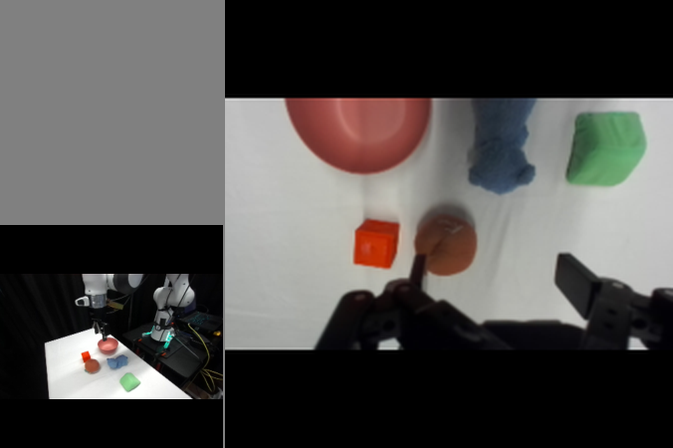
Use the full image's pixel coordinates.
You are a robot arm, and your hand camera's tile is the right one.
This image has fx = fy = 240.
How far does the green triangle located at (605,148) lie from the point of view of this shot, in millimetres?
approximately 302 millimetres

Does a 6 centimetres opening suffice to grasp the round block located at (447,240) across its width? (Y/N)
N

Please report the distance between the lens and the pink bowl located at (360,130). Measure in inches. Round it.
approximately 14 inches

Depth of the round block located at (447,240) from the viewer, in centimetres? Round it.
approximately 33 centimetres

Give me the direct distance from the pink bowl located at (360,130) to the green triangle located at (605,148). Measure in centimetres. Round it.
approximately 33 centimetres

